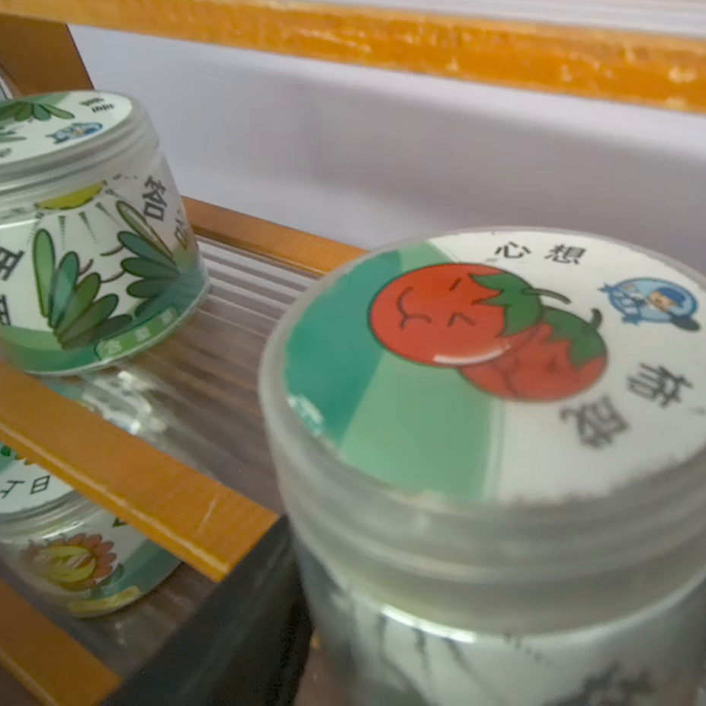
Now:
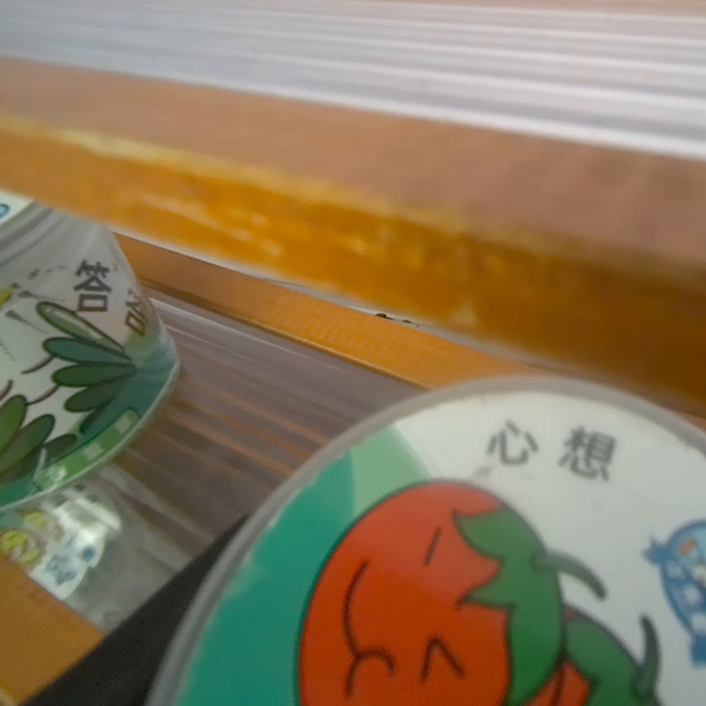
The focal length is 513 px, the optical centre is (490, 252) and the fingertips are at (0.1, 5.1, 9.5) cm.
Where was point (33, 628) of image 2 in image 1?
[107, 445]
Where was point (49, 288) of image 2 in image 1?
[126, 191]
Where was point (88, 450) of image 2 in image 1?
[139, 331]
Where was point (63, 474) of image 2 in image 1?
[118, 348]
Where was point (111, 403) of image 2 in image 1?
[159, 297]
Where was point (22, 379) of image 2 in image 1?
[100, 260]
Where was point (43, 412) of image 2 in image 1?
[110, 291]
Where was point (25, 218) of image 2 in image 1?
[114, 133]
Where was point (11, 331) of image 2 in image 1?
[96, 219]
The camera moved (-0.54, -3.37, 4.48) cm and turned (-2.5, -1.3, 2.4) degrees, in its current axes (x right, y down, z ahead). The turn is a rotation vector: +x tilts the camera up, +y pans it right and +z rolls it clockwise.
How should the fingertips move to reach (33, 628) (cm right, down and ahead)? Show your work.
Same point in image 1: (107, 445)
Lens distortion: small
Corrected for the turn = (107, 445) rotated by (2.5, 1.3, -2.4) degrees = (138, 432)
Parallax in y = 432 − 628 = -196 px
Pixels from centre = 432 − 252 = 180 px
Depth = (focal length × move down − pixels from centre × move ahead) / parallax = (513 × (-3.37) − 180 × 4.48) / (-196) = (-1728.81 − 806.4) / (-196) = -2535.21 / (-196) = 12.9 cm
Right of the camera ≈ -11.6 cm
Down from the camera ≈ 8.8 cm
From the fingertips = (right, down, depth) − fingertips = (-11.6, 8.8, 12.9) − (0.1, 5.1, 9.5) = (-11.7, 3.7, 3.4) cm
Between the fingers? no
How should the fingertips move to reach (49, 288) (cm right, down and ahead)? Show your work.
Same point in image 1: (126, 191)
Lens distortion: small
Corrected for the turn = (126, 191) rotated by (2.5, 1.3, -2.4) degrees = (139, 184)
Parallax in y = 184 − 288 = -104 px
Pixels from centre = 184 − 252 = -68 px
Depth = (focal length × move down − pixels from centre × move ahead) / parallax = (513 × (-3.37) − (-68) × 4.48) / (-104) = (-1728.81 − (-304.64)) / (-104) = -1424.17 / (-104) = 13.7 cm
Right of the camera = (x − centre x) × depth / focal length = (49 − 490) × 13.7 / 513 = -11.8 cm
Down from the camera = (y − centre y) × depth / focal length = (288 − 252) × 13.7 / 513 = 1.0 cm
From the fingertips = (right, down, depth) − fingertips = (-11.8, 1.0, 13.7) − (0.1, 5.1, 9.5) = (-11.9, -4.1, 4.2) cm
Between the fingers? no
